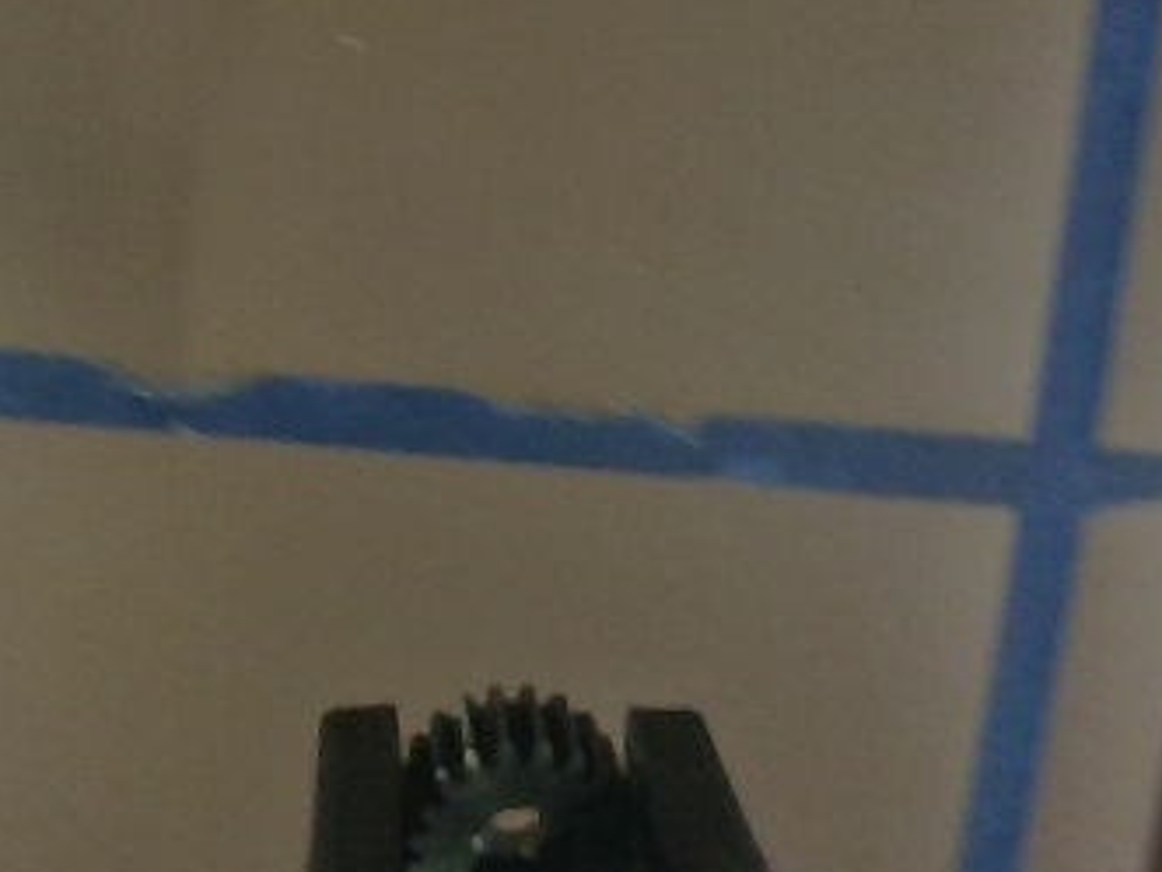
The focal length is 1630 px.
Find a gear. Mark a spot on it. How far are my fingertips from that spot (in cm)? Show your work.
Where the fingertips would meet: pixel (511, 810), depth ≈ 16.0 cm
Gear: pixel (512, 782), depth ≈ 13.7 cm
Forward = object depth - fingertip depth = 13.7 - 16.0 = -2.3 cm
Right of the fingertips ≈ -0.2 cm
Down from the fingertips ≈ -1.1 cm
Total distance = sqrt(forward^2 + right^2 + down^2) = sqrt((-2.3)^2 + (-0.2)^2 + (-1.1)^2) = 2.6 cm
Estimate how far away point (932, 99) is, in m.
0.219
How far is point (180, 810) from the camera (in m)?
0.242
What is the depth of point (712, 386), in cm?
22.8
